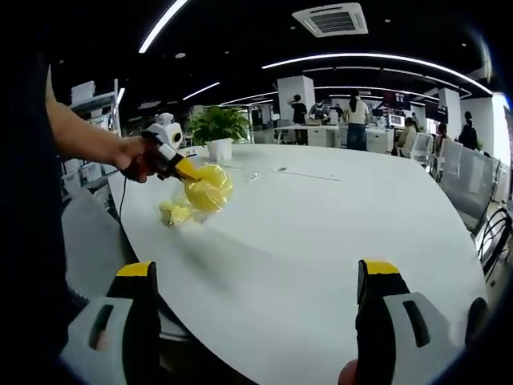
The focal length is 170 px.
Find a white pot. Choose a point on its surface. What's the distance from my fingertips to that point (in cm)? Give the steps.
Where the fingertips would meet: pixel (271, 258), depth ≈ 12.8 cm
White pot: pixel (220, 148), depth ≈ 94.0 cm
Ahead = object depth - fingertip depth = 94.0 - 12.8 = 81.2 cm
Right of the fingertips ≈ -22.9 cm
Down from the fingertips ≈ -29.2 cm
Total distance = sqrt(ahead^2 + right^2 + down^2) = sqrt(81.2^2 + (-22.9)^2 + (-29.2)^2) = 89.3 cm
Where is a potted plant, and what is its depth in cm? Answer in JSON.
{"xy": [214, 128], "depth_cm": 86.5}
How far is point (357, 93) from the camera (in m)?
2.111
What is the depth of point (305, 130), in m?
3.800
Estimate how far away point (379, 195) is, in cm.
42.1
